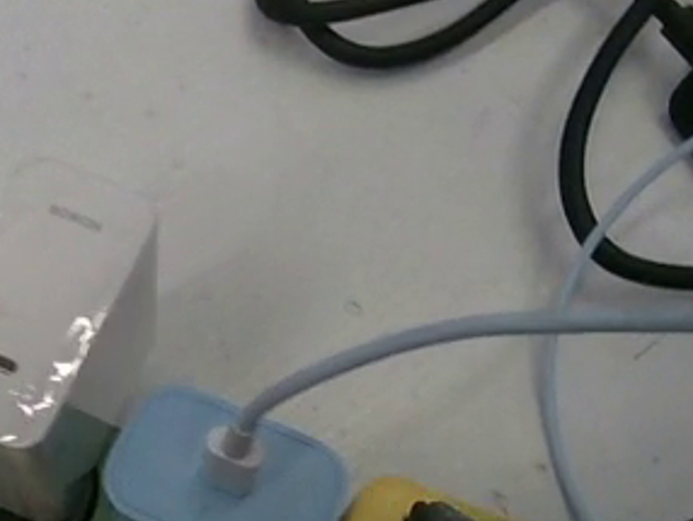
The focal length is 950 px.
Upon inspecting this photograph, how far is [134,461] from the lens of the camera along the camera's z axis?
0.164 meters

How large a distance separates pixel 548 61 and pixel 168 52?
0.119 m

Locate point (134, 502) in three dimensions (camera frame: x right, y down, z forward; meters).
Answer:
(-0.037, 0.043, 0.161)

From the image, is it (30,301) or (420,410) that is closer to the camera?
(30,301)

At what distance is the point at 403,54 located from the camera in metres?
0.295

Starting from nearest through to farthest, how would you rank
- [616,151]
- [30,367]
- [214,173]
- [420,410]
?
[30,367] < [420,410] < [214,173] < [616,151]

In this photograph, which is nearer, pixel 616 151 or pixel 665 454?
pixel 665 454

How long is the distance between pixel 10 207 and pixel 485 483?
14.4cm

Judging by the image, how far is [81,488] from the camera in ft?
0.655

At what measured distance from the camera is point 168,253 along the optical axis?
0.867 feet

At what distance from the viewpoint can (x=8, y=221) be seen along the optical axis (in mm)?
168

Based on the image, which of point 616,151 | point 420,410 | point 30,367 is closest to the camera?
point 30,367

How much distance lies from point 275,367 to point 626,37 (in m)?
0.143

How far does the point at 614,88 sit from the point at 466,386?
11.3cm

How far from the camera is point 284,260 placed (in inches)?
10.59

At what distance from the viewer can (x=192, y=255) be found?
265 millimetres

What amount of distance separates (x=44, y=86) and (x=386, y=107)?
0.340 ft

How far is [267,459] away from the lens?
6.63 inches

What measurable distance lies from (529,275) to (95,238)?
147 millimetres

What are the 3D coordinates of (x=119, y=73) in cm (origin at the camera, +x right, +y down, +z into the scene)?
(-6.9, -5.7, 28.8)

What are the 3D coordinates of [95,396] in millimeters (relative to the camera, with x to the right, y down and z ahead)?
(-49, 26, 179)

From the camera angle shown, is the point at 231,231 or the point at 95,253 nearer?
the point at 95,253

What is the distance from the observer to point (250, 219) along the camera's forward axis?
0.897 ft
